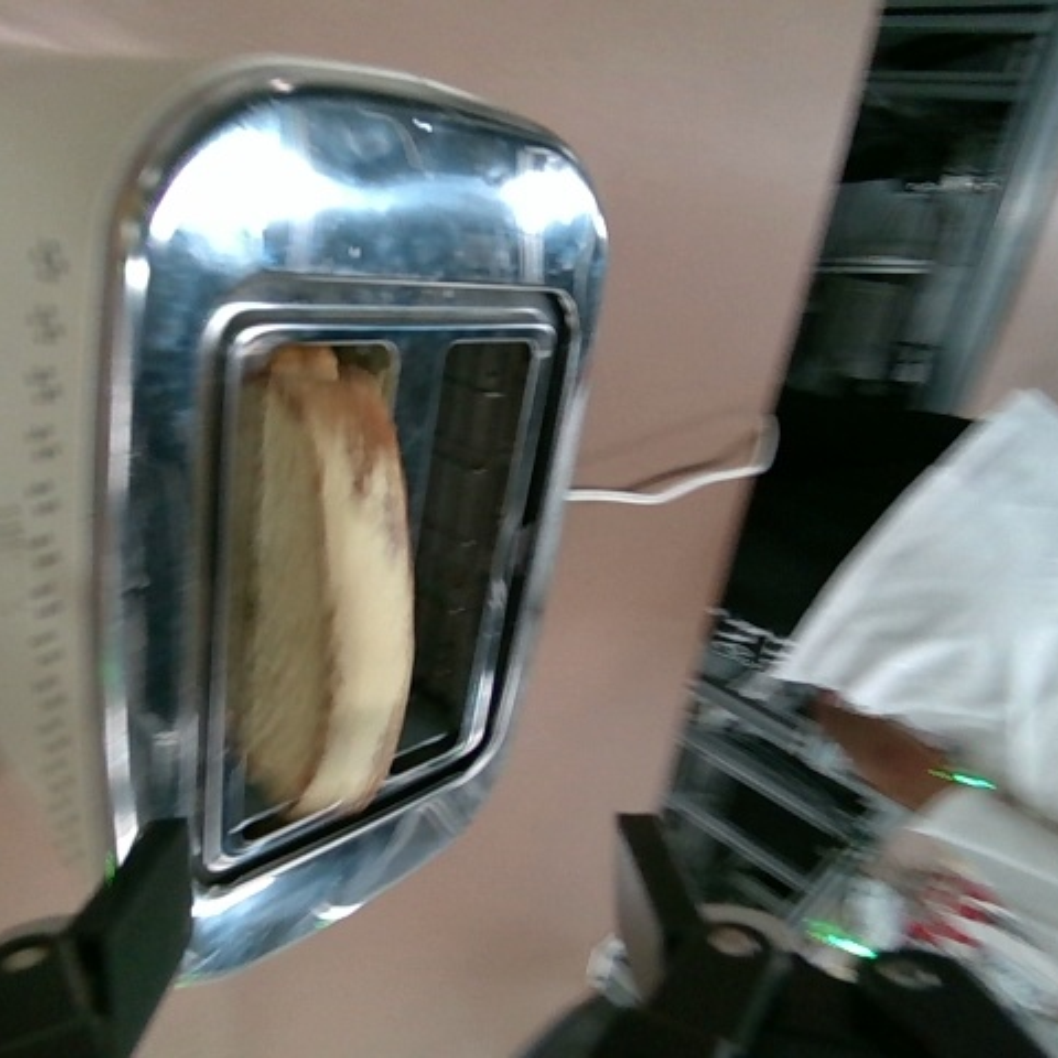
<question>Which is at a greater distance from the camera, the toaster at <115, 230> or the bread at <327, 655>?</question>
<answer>I think the bread.</answer>
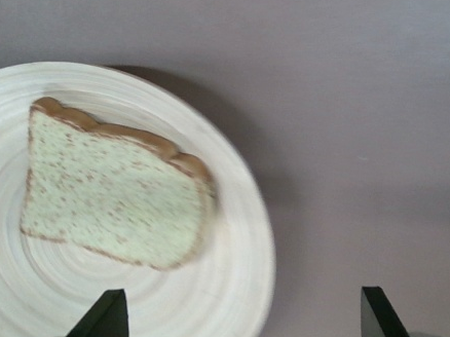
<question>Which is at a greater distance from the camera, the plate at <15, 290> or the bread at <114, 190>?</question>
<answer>I think the plate.</answer>
